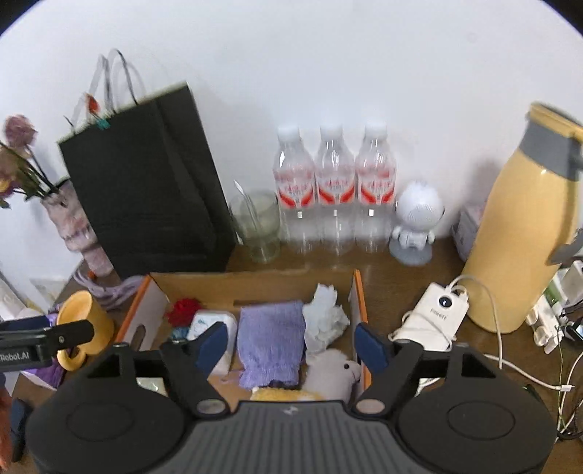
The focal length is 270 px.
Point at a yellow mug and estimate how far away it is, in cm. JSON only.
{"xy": [79, 306], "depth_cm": 39.2}
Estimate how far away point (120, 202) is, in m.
0.38
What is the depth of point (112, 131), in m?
0.29
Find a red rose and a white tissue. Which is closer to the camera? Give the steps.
Red rose: pixel (181, 316), depth ≈ 38.5 cm
White tissue: pixel (327, 321), depth ≈ 34.0 cm
Depths: 34.0 < 38.5
Answer: white tissue
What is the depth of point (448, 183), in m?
0.41
